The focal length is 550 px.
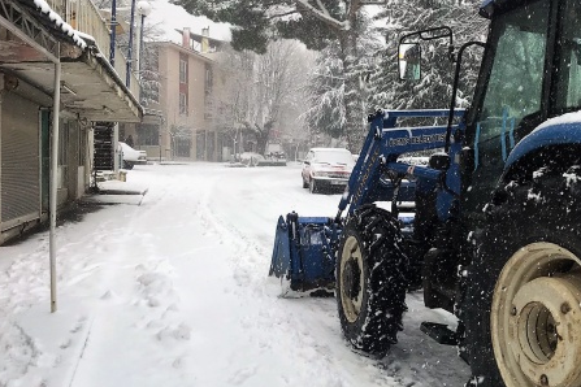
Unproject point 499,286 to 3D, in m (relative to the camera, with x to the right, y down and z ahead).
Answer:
(0.97, 0.43, 2.50)

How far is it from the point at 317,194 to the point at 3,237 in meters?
11.5

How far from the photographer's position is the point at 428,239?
449 cm

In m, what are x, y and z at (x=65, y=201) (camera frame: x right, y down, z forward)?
(-5.73, 0.21, 14.31)

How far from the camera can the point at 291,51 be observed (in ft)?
170

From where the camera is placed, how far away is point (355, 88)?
968 inches

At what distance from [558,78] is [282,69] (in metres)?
49.6

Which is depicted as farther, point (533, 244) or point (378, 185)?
point (378, 185)

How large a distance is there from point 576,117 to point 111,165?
21.6 metres

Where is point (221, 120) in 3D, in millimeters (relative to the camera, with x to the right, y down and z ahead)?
(-6705, -7211, 53981)

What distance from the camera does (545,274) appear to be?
7.91ft

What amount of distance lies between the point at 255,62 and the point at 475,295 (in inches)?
2019

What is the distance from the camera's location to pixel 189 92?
5325cm

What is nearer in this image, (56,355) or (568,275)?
(568,275)

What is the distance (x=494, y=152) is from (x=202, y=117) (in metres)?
52.8

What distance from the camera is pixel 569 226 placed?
205 cm

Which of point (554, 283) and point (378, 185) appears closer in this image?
point (554, 283)

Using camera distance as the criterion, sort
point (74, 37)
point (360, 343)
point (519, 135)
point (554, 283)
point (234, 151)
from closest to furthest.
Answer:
point (554, 283) < point (519, 135) < point (360, 343) < point (74, 37) < point (234, 151)

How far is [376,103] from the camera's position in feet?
68.2

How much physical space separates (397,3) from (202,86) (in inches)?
1570

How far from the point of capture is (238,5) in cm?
2294

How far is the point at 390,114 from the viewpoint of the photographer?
4857mm

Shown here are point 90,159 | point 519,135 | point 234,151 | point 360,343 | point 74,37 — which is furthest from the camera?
point 234,151
